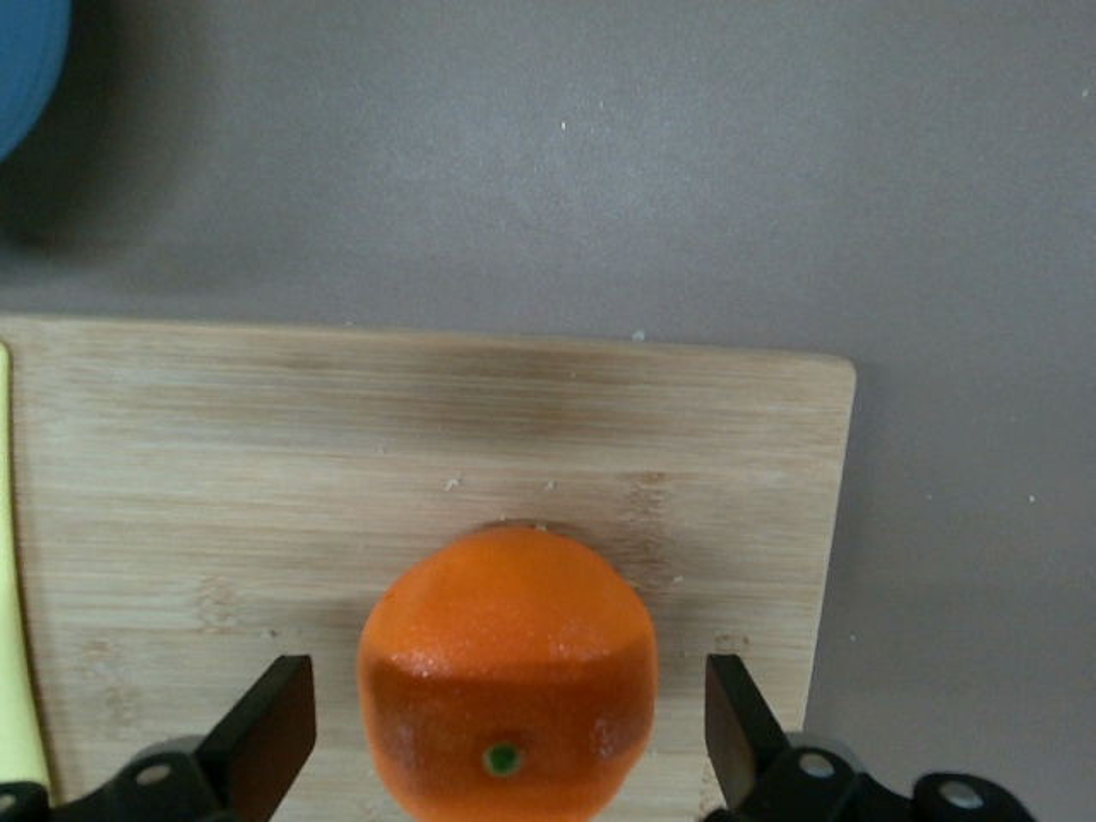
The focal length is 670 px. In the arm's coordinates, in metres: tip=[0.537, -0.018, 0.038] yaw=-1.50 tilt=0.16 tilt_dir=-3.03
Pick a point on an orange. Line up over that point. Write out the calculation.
Orange: at (507, 660)
Where the gripper would land: (511, 669)
Offset right in the picture: about 0.001 m
Offset up in the picture: about 0.015 m
Picture right, in the arm's axes = (cos(yaw), sin(yaw)) = (cos(-1.50), sin(-1.50)) = (0.071, -0.997)
Picture up, in the arm's axes = (-sin(yaw), cos(yaw)) = (0.997, 0.071)
Move = offset right * picture right + offset up * picture up = 0.001 * (0.071, -0.997) + 0.015 * (0.997, 0.071) = (0.015, 0.000) m
Target = tip + move = (0.537, -0.018) + (0.015, 0.000) = (0.552, -0.018) m
Length of the move = sqrt(0.015^2 + 0.000^2) = 0.015 m
Lined up already (within 0.02 m)? 0.015 < 0.02, so yes
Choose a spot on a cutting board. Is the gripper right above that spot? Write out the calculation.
Cutting board: at (226, 483)
Where the gripper would land: (511, 669)
Offset right in the picture: about -0.080 m
Offset up in the picture: about 0.039 m
Picture right, in the arm's axes = (cos(yaw), sin(yaw)) = (cos(-1.50), sin(-1.50)) = (0.071, -0.997)
Picture up, in the arm's axes = (-sin(yaw), cos(yaw)) = (0.997, 0.071)
Move = offset right * picture right + offset up * picture up = -0.080 * (0.071, -0.997) + 0.039 * (0.997, 0.071) = (0.033, 0.083) m
Target = tip + move = (0.537, -0.018) + (0.033, 0.083) = (0.570, 0.065) m
Length of the move = sqrt(0.033^2 + 0.083^2) = 0.089 m
Lined up (within 0.02 m)? 0.089 >= 0.02, so no
